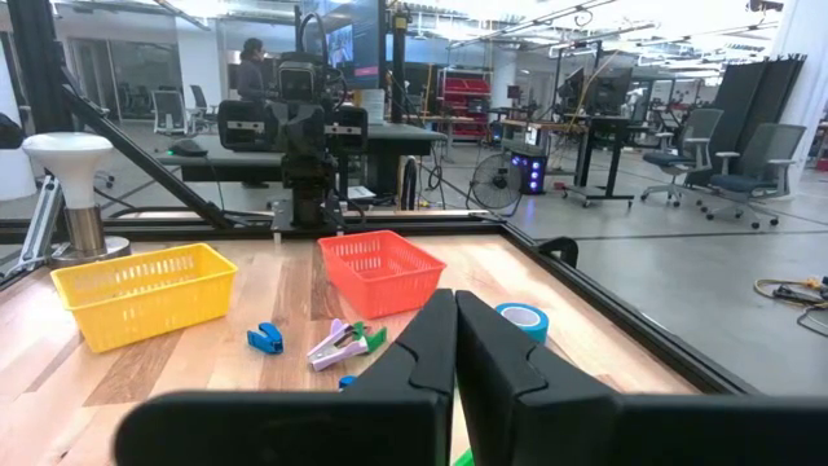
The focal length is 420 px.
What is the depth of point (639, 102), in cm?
494.0
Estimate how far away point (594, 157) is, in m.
5.636
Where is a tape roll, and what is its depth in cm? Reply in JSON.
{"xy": [522, 315], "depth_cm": 47.2}
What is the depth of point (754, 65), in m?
4.593
